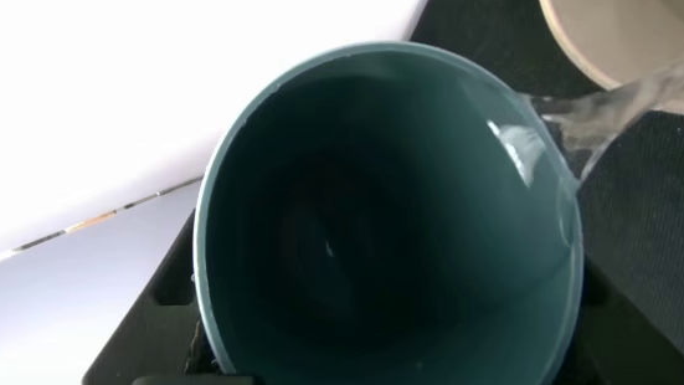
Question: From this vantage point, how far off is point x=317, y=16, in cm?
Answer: Around 28.3 centimeters

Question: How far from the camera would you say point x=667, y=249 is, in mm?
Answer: Around 208 millimeters

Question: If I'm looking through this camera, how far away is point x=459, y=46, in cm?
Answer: Around 27.7 centimeters

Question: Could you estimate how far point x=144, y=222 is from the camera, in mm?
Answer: Around 390 millimeters

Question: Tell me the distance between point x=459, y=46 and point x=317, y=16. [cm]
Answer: Around 10.1 centimeters

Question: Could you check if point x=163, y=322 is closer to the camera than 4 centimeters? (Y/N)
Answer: N

